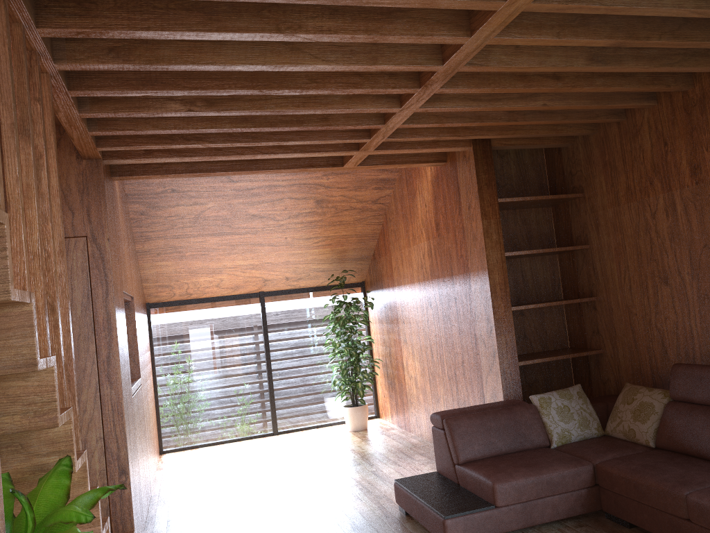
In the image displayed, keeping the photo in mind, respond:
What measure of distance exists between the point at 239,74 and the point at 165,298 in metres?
4.13

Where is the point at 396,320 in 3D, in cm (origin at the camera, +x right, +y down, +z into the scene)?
(31, 50, 613)

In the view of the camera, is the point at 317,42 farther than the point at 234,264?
No

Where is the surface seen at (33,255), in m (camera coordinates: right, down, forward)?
(-1.03, -0.05, 1.91)

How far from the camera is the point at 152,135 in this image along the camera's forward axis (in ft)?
11.2

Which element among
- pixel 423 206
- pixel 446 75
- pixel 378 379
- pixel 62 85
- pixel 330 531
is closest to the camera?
pixel 62 85

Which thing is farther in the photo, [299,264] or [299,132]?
[299,264]

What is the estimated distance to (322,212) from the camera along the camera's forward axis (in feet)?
19.3

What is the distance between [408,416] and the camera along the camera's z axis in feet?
19.8

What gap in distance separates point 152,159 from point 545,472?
2.87 m

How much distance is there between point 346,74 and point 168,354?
445 cm

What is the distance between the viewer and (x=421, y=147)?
4.17 m

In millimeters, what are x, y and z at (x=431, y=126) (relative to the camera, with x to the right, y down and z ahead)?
(395, -851, 3652)

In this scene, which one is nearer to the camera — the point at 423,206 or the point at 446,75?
the point at 446,75

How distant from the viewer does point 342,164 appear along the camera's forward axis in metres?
4.44

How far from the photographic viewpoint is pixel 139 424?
4304 mm

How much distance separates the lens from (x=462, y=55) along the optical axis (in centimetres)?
262

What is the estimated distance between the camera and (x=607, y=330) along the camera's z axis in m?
4.35

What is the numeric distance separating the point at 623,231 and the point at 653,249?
0.95 ft

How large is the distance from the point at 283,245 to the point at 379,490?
2748 mm

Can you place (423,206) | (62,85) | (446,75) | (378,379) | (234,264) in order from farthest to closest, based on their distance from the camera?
(378,379), (234,264), (423,206), (446,75), (62,85)

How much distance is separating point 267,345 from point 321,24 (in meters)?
4.84

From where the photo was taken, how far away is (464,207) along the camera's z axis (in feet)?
14.6
